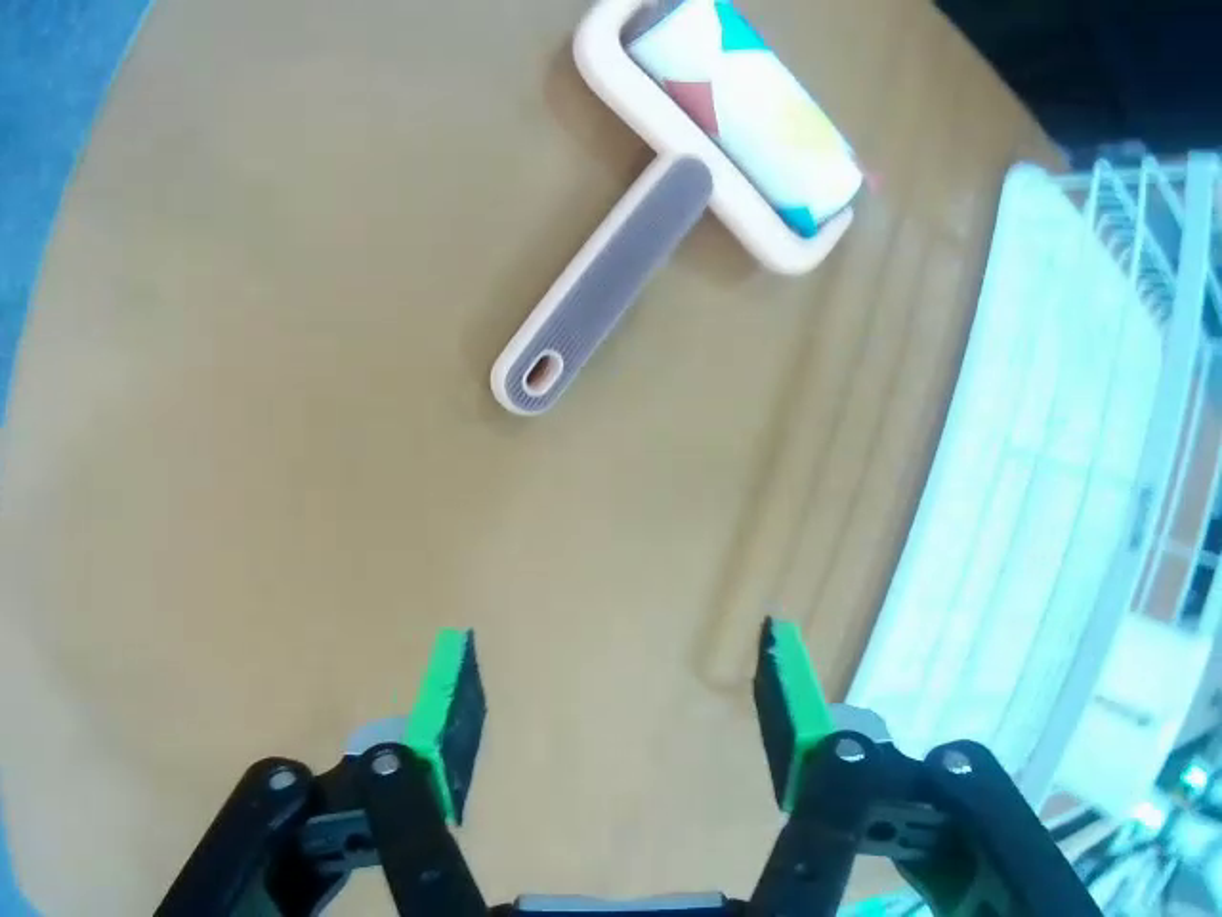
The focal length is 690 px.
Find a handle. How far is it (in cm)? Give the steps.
Position in the image: (600, 287)
Edges: (571, 260), (628, 304)
Apparent size = √((628 - 571)² + (304 - 260)²) = 72 px
Real size ≈ 2.7 cm
Distance from the camera = focal length × real size / apparent size = 690 × 2.7 / 72 = 25.9 cm
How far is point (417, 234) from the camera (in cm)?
22.5
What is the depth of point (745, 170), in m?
0.26
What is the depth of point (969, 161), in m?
0.34
